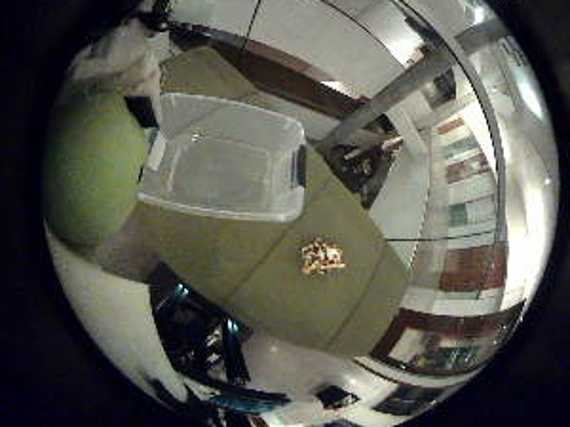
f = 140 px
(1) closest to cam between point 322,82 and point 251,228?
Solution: point 251,228
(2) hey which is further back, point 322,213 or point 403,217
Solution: point 403,217
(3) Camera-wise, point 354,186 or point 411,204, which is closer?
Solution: point 411,204
